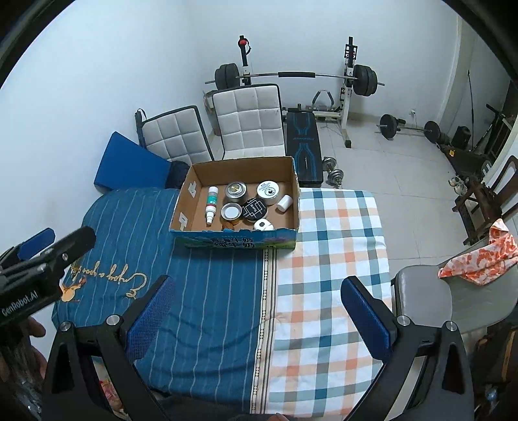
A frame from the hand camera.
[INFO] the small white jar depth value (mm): 578
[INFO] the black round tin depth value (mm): 582
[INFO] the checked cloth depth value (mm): 523
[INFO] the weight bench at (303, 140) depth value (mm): 1618
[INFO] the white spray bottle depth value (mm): 614
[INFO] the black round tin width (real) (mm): 81
